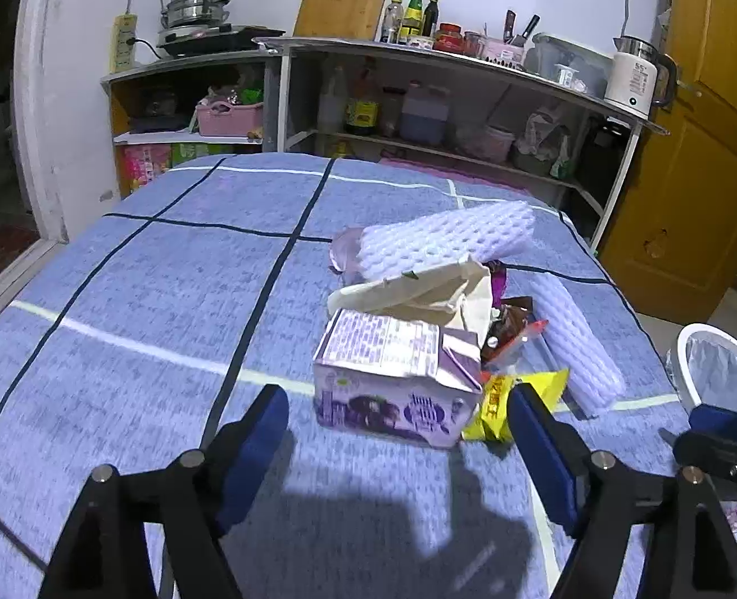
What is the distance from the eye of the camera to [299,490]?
0.139 m

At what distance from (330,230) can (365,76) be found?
95.7 centimetres

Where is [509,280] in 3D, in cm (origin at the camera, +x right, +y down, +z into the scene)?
(12.2, -1.7, 28.4)

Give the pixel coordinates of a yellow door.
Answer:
[709, 133]

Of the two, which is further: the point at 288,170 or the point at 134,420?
the point at 288,170

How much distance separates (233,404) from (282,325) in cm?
6.5

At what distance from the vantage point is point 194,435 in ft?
0.494

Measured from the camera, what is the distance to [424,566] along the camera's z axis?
0.374 ft

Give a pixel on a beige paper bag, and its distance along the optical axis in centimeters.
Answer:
(428, 291), 17.8 centimeters

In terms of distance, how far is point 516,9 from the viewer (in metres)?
0.844

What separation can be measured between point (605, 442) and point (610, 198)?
3.089ft

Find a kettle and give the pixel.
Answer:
(633, 78)

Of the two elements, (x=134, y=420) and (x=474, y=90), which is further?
(x=474, y=90)

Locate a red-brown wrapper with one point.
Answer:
(512, 329)

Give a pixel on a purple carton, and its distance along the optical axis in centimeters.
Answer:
(396, 382), 13.9 centimeters

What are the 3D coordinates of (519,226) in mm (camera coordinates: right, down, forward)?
(91, -44, 194)

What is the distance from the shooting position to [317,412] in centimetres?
17.2

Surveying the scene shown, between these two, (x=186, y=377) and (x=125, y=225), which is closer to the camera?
(x=186, y=377)

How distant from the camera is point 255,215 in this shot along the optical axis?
33.2cm

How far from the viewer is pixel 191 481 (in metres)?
0.064

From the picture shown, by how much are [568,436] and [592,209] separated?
1175mm

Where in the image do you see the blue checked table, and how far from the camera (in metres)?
(120,359), 0.175 metres

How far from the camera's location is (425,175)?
0.461 meters
